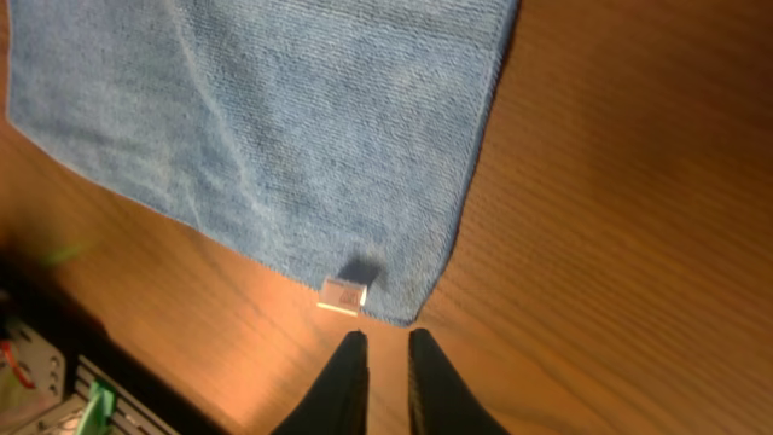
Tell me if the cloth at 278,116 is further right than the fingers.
nope
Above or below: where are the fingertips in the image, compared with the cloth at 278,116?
below
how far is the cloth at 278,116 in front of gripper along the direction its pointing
130 millimetres
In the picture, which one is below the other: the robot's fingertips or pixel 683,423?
pixel 683,423
